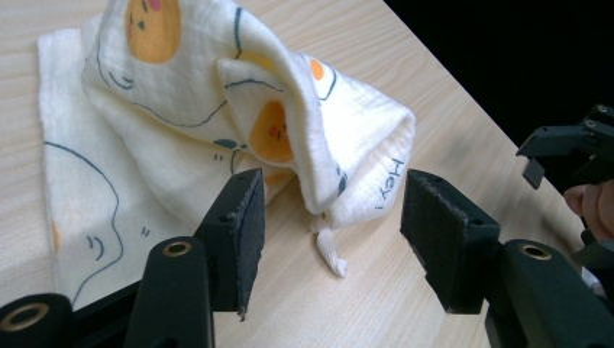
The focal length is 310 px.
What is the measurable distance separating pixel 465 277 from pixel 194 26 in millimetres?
110

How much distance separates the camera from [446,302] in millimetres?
76

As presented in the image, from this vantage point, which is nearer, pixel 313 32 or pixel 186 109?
pixel 186 109

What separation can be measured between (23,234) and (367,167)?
6.12 inches

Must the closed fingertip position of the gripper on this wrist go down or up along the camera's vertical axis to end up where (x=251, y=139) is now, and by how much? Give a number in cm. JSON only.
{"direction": "up", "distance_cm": 2.1}

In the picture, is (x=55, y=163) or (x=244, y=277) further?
(x=55, y=163)

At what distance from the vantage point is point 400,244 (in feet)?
0.697

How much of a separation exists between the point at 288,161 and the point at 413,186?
0.194 feet

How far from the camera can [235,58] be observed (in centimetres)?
10.7

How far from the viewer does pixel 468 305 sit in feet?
0.244

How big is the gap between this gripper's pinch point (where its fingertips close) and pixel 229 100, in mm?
52

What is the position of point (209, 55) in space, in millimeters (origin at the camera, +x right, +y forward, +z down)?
(-33, 108, -41)

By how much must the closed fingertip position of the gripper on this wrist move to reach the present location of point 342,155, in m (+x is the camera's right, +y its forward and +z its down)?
(0.005, 0.020, -0.014)

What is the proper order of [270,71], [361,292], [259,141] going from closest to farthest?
[270,71]
[259,141]
[361,292]

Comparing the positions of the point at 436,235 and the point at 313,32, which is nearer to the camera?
the point at 436,235

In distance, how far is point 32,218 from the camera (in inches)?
5.12

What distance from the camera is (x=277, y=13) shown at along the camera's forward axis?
282 mm

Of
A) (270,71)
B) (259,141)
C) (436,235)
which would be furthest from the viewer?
(259,141)

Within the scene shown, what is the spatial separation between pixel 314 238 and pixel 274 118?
87 mm

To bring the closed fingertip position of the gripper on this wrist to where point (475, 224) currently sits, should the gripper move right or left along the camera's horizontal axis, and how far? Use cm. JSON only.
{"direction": "right", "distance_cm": 2.8}

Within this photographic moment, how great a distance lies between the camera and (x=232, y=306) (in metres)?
0.076

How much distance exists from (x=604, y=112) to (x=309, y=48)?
23.1 centimetres

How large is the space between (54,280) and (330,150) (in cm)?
12.1

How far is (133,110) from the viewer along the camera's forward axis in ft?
0.438

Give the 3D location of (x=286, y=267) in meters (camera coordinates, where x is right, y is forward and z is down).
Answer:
(-0.011, 0.168, 0.051)

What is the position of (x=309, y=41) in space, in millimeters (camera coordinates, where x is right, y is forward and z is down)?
(3, 282, -119)

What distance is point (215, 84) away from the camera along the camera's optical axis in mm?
115
